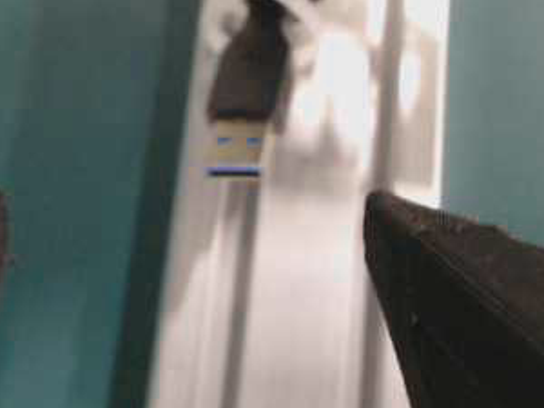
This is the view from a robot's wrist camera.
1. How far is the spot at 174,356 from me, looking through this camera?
It's 9.9 in away.
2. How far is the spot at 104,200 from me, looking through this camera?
It's 11.1 in away.
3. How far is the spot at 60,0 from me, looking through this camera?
It's 11.8 in away.
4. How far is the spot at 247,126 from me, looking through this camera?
It's 9.1 in away.
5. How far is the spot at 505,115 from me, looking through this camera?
It's 11.8 in away.
